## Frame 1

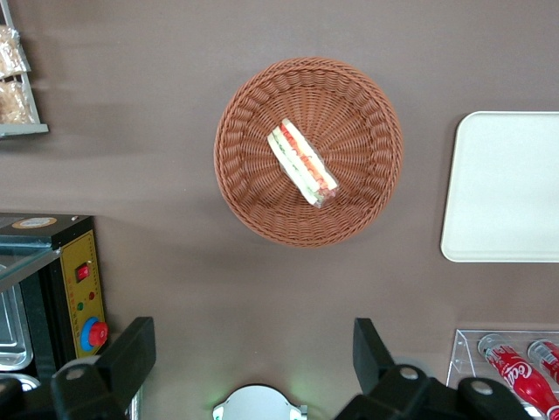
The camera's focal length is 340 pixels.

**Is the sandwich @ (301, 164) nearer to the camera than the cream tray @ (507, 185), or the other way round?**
The sandwich.

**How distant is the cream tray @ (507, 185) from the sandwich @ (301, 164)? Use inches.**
14.8 in.

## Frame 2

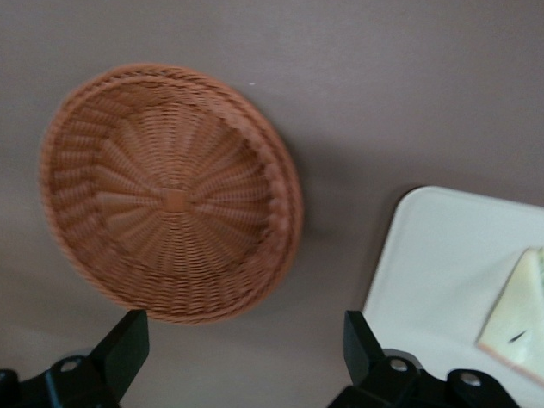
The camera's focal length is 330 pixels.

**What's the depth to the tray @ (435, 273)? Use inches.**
15.7 in.

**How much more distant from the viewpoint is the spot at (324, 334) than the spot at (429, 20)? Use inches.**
4.8 in.

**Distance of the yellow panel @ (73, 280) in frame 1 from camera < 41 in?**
Yes.

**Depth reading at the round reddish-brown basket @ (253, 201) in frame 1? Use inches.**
22.9 in.

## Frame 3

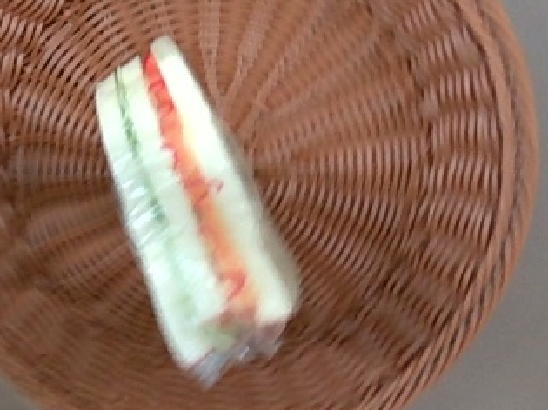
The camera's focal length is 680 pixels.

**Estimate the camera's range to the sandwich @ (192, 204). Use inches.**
10.6 in.

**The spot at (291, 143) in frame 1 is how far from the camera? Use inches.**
20.4 in.

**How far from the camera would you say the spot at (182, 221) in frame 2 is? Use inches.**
16.3 in.

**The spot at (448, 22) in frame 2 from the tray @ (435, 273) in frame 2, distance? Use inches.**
10.7 in.

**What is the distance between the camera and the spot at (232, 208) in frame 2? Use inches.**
15.7 in.

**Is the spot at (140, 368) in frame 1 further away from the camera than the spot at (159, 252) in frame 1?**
No.

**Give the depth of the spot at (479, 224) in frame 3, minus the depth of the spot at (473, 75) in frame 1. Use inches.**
-8.6 in.

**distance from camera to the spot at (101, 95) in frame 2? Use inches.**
13.4 in.

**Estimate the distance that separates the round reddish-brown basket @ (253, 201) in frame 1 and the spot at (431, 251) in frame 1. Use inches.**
13.4 in.

